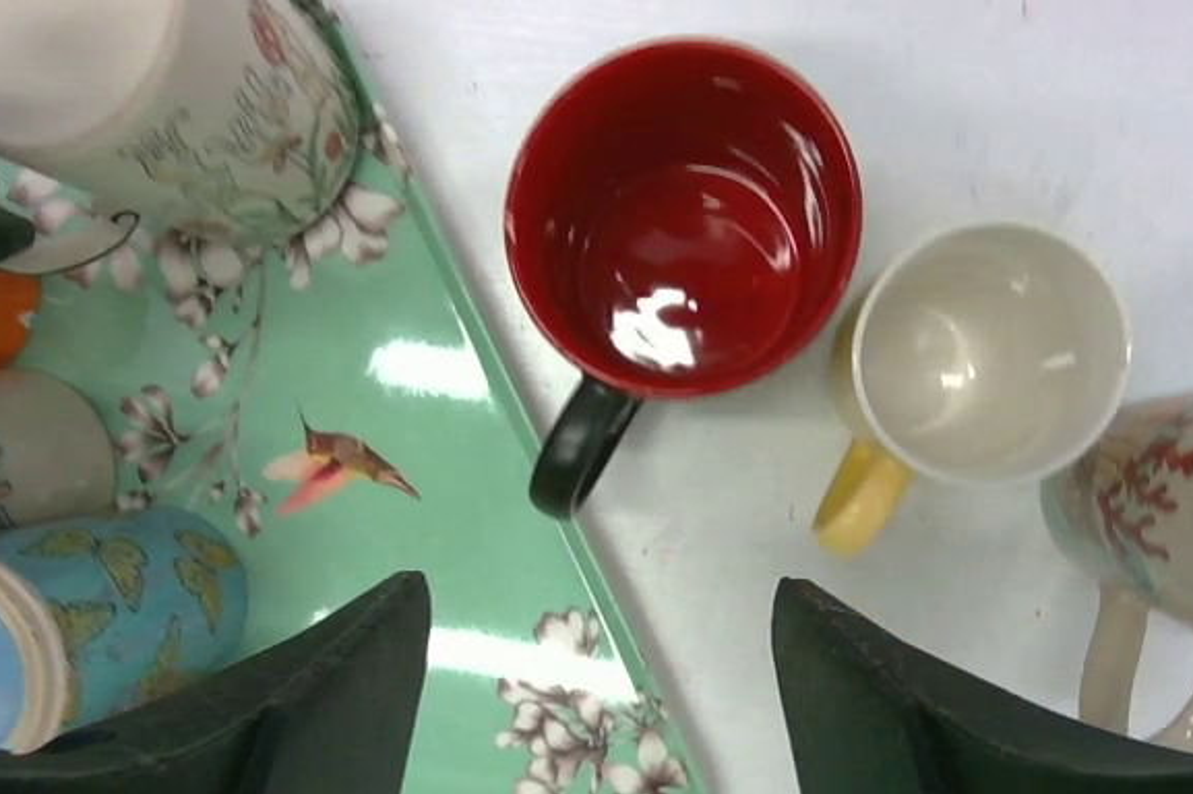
- Hooking the blue butterfly mug and towing it leftward across the picture would take it which way, away from the centre or toward the centre?
= away from the centre
- With a barrier placed midway between the handle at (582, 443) and the blue butterfly mug, which side of it in the image, left or right, would the arm reach to grab the blue butterfly mug?
= left
- If this photo were flipped upside down, would the handle appear below the blue butterfly mug?
= yes
